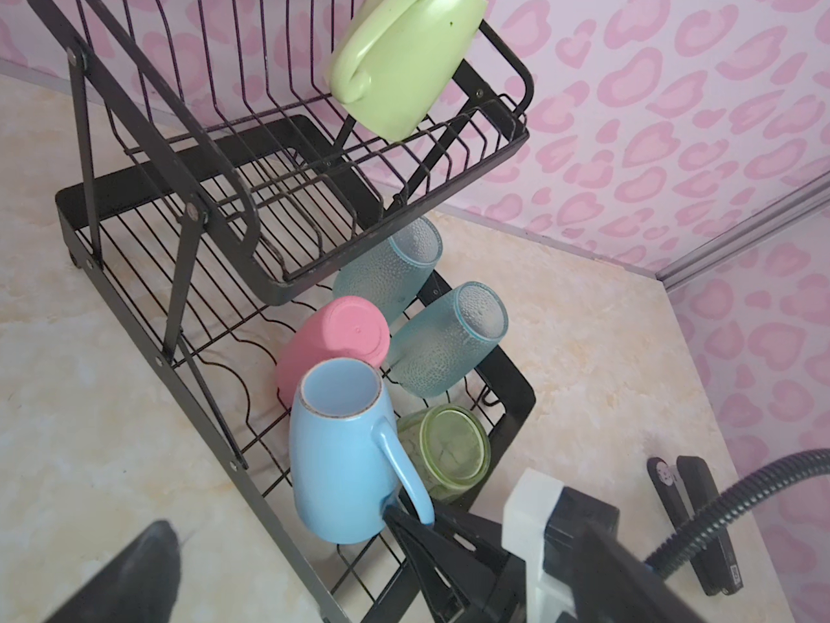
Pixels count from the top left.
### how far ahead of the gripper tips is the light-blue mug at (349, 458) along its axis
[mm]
Roughly 141 mm.

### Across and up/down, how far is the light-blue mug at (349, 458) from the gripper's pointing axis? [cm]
You'd move 1.0 cm left and 11.9 cm down.

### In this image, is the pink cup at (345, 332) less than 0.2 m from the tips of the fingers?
nope

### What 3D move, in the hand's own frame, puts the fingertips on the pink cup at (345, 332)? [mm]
It's 15 mm left, 83 mm down and 226 mm forward.

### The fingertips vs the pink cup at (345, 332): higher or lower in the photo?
In the photo, the fingertips appear lower than the pink cup at (345, 332).

